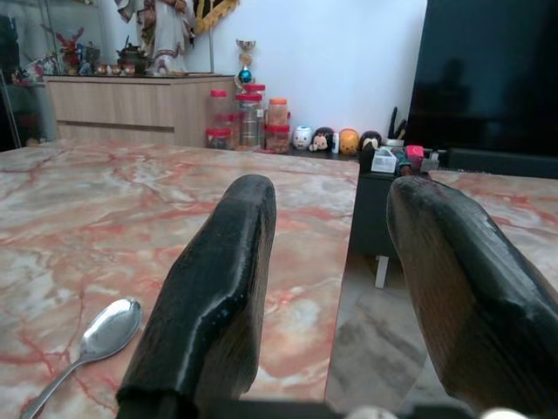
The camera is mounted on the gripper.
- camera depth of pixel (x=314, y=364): 271 mm.
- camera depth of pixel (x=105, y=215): 523 mm.
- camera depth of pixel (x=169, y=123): 1270 mm.
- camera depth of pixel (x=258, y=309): 69 mm.
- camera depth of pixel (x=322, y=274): 389 mm.
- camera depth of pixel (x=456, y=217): 69 mm.
